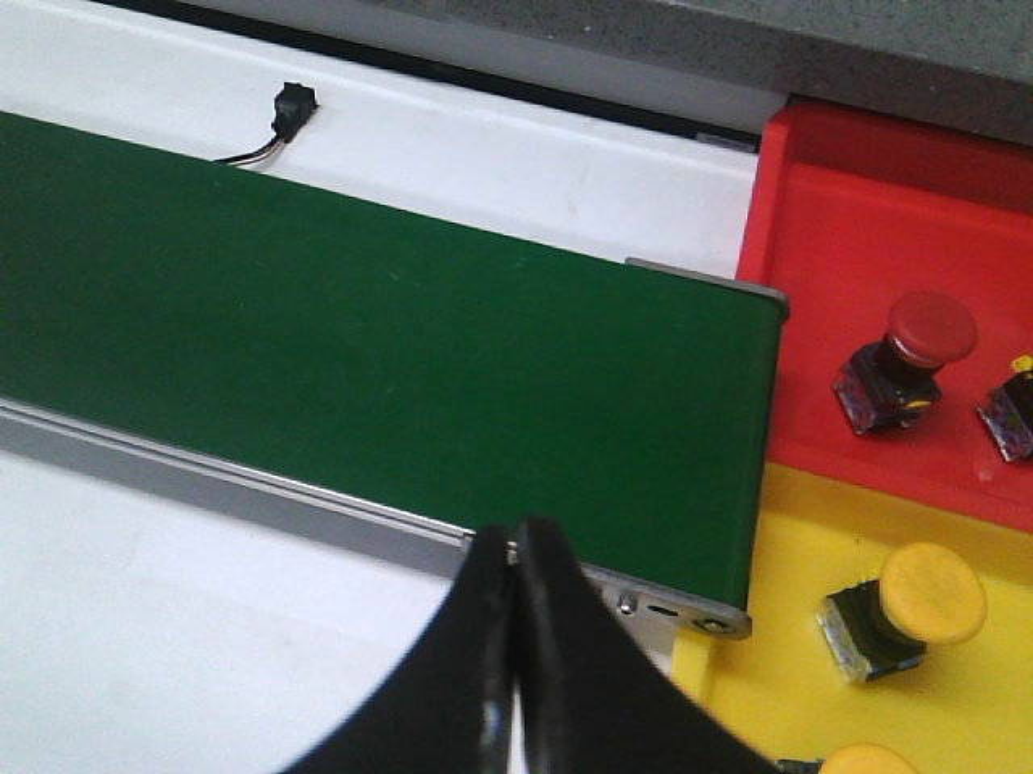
range to the yellow tray at (775, 661) - 34.9 centimeters.
the red tray at (823, 242) camera distance - 47.5 centimeters.
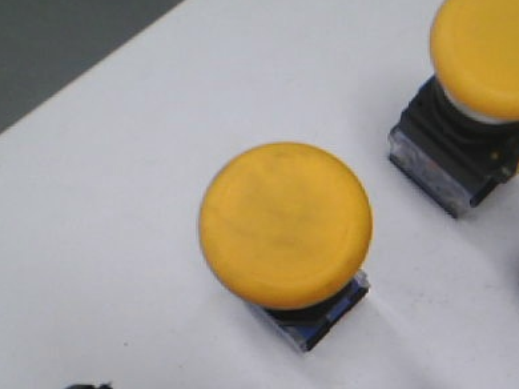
range to the yellow button - 14.0 centimeters.
